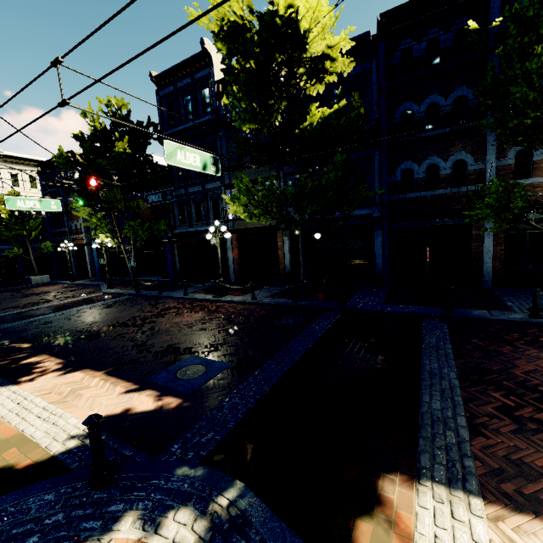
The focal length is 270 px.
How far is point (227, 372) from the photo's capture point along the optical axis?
6.00 m

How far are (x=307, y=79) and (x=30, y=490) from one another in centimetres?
1146

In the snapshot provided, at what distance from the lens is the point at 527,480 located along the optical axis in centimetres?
305

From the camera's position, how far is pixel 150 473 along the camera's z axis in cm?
344

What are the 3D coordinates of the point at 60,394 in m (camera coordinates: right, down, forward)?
(-4.34, 2.54, 5.59)

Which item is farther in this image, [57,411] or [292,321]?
[292,321]

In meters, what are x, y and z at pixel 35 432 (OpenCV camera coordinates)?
(-3.89, 2.64, 4.46)

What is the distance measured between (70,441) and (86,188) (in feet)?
24.9

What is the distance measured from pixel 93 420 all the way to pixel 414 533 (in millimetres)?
3634

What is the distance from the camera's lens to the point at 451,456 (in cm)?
343

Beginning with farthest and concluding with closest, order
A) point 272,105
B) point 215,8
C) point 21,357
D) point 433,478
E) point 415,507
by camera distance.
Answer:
point 272,105 > point 21,357 > point 433,478 > point 415,507 > point 215,8

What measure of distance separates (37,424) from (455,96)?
1650 centimetres

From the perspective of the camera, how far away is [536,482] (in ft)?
9.92

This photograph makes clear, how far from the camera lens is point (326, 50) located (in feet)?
26.8

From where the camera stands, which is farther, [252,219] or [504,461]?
[252,219]

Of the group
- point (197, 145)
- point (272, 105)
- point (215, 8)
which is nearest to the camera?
point (215, 8)

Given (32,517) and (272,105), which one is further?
(272,105)

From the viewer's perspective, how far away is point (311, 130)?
8492 mm

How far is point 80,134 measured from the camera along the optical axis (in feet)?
56.1

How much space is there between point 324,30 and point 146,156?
13158 millimetres

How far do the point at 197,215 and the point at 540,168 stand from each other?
17.7m

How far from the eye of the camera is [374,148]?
12.5 meters

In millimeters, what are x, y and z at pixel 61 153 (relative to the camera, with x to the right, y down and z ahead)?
(-11475, -6468, 14836)
